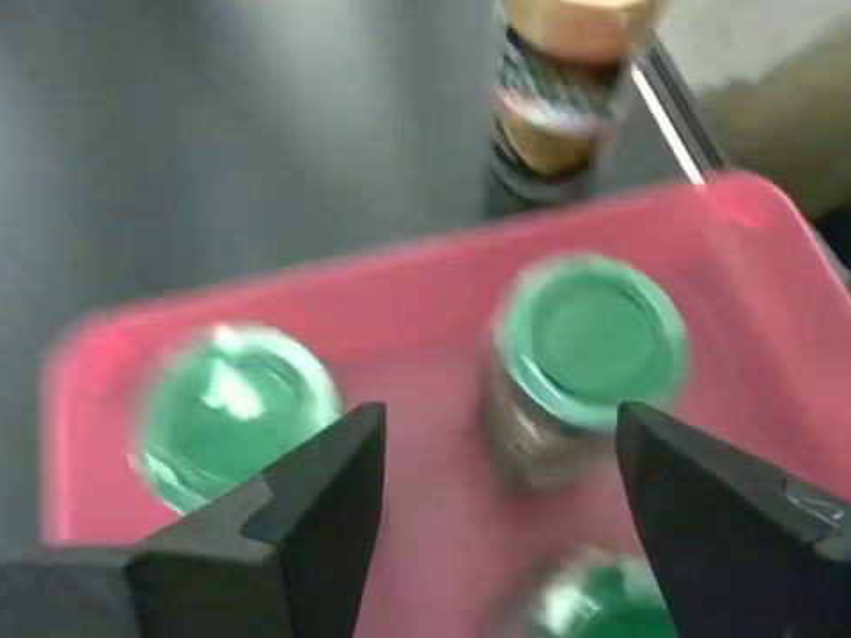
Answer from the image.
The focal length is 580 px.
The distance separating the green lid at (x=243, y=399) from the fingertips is 65 mm.
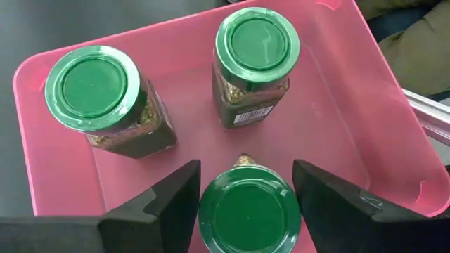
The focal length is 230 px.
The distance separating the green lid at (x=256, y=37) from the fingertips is 68 mm.
